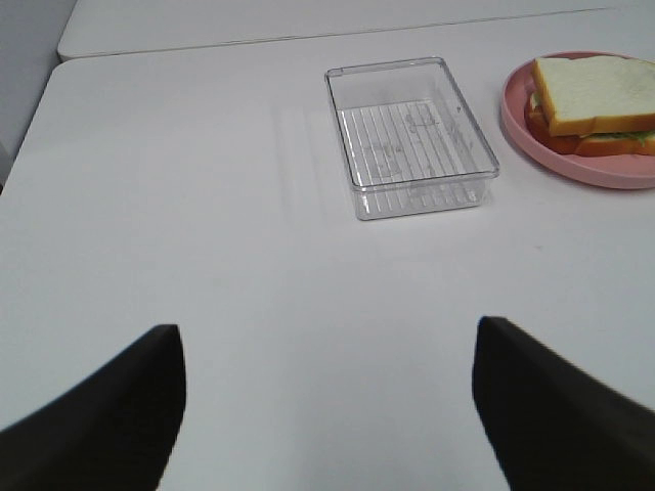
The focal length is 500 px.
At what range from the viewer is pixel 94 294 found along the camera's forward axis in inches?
16.89

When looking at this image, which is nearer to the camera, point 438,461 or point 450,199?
point 438,461

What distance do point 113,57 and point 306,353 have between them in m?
0.502

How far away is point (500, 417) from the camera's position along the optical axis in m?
0.106

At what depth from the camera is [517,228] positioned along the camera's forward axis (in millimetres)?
465

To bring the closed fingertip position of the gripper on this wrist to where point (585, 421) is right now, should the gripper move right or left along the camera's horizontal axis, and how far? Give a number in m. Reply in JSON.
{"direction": "right", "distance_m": 0.038}

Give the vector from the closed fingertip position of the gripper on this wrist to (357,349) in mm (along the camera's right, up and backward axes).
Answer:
(25, -65, -269)

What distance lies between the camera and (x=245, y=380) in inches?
14.79

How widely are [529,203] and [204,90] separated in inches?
15.52

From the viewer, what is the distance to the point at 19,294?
0.431m

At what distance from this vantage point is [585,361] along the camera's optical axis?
0.379 metres

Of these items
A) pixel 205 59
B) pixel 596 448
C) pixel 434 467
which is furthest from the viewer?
pixel 205 59

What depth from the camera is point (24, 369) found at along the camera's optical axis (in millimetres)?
387

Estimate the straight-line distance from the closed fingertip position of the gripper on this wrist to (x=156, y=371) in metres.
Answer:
0.039

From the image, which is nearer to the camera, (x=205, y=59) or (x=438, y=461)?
(x=438, y=461)

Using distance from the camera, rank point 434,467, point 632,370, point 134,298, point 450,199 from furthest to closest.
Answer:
point 450,199 > point 134,298 > point 632,370 > point 434,467

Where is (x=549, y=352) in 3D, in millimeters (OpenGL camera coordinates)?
(43, -25, -97)

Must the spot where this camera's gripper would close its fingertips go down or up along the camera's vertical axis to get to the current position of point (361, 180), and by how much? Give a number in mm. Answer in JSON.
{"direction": "up", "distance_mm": 75}

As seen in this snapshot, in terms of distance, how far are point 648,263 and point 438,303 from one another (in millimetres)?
186

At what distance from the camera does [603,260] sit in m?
0.439

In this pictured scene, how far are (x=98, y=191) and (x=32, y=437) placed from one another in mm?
478

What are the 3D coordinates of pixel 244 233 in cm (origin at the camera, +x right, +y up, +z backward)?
(-7.6, -1.0, -46.9)

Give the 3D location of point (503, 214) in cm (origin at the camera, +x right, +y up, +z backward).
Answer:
(16.7, 0.9, -47.6)

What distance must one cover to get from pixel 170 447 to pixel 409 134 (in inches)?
19.09

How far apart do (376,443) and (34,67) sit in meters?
0.584

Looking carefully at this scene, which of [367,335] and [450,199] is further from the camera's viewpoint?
[450,199]

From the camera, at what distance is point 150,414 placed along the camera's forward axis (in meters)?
0.100
